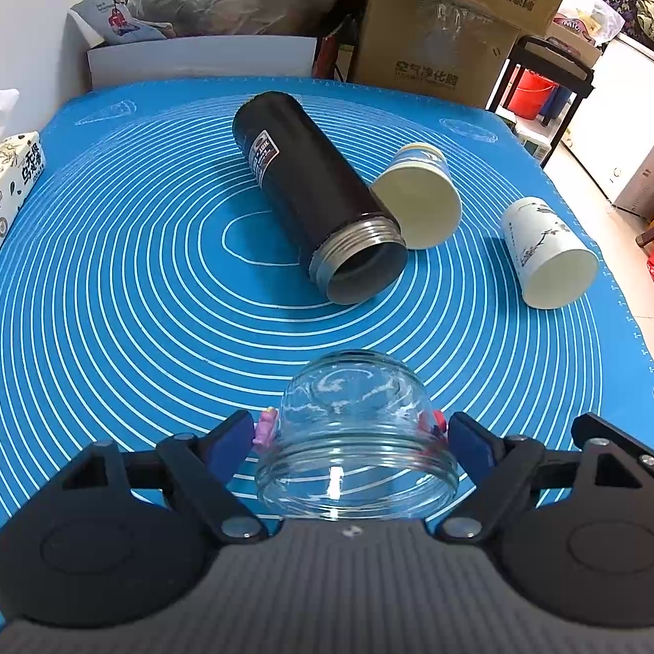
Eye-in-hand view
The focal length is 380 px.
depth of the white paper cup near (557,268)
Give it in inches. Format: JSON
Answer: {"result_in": 9.8}
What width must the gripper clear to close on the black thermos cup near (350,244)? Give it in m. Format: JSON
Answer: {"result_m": 0.058}
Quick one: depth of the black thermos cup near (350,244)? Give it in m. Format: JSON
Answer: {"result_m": 0.198}
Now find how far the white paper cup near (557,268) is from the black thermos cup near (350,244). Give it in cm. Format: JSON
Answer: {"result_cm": 16.2}
